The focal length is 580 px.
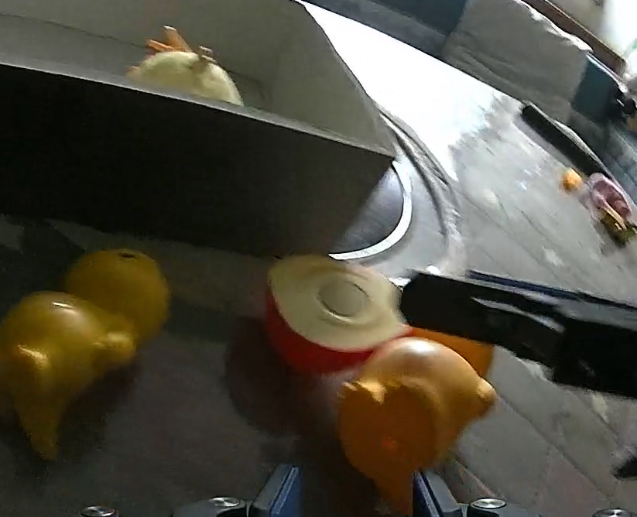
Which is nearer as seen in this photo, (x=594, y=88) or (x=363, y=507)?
(x=363, y=507)

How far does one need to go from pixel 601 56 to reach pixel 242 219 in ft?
8.935

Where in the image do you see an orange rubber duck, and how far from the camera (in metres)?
[409,408], 0.173 metres

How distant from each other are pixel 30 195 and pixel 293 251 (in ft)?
0.395

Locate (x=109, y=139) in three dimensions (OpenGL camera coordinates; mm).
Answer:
(-75, 44, -196)

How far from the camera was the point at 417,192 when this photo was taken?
1.295ft

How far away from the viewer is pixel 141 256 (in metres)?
0.182

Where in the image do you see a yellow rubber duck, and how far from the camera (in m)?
[68,338], 0.144 m

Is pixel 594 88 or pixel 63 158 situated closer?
pixel 63 158

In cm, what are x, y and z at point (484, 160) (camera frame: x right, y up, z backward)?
(15.0, 9.2, -51.1)

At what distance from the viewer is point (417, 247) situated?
34.3cm

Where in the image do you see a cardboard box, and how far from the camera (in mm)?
[68, 160], 198 mm

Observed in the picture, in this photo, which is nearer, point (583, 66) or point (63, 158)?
point (63, 158)

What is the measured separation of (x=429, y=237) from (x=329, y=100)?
10.8 centimetres

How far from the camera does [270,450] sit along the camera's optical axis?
0.192 metres

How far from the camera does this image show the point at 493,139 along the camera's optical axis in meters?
0.571

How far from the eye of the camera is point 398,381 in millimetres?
176

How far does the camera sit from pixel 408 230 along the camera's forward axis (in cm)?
35.2

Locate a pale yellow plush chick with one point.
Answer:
(188, 77)

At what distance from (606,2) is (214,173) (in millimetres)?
3076

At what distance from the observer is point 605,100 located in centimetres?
217.8
